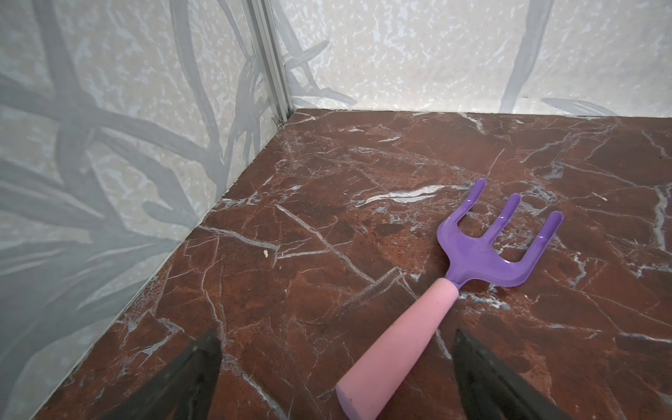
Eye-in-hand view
Compute the distance along the gripper's forward axis from the finger tips to the purple rake near column 487, row 247. Measure in inches. -> About 3.9 inches
From the wrist camera, does the purple rake near column 487, row 247 show up left or right of the gripper? -> Right
